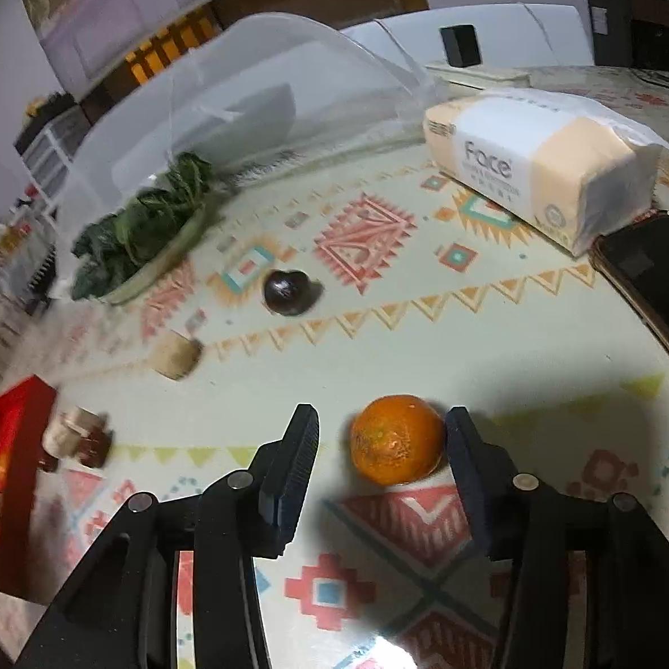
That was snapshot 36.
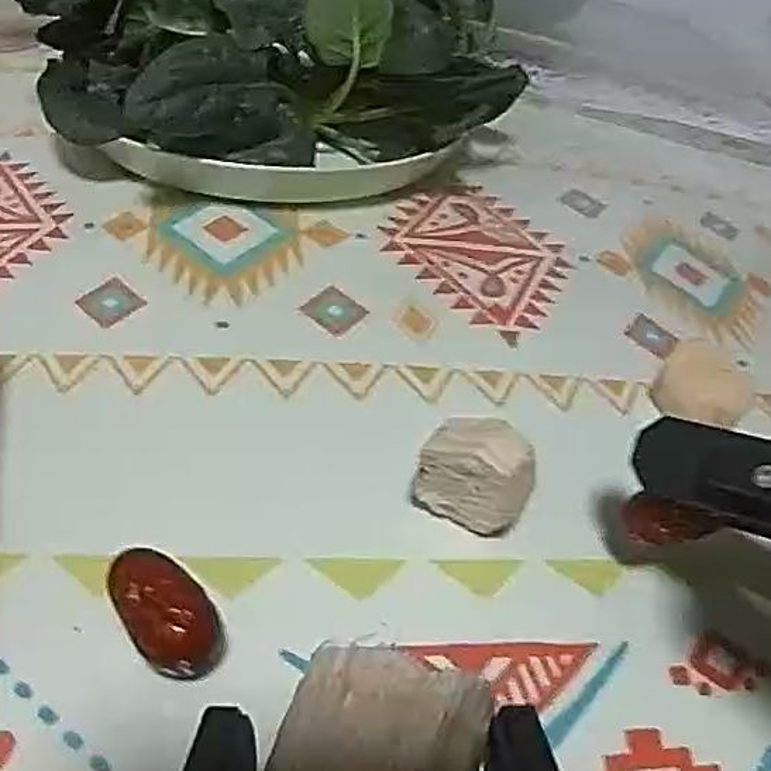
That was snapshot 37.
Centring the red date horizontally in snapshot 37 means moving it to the right.
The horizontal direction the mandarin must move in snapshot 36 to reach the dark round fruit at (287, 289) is left.
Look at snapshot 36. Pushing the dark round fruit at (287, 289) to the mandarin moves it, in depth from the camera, closer
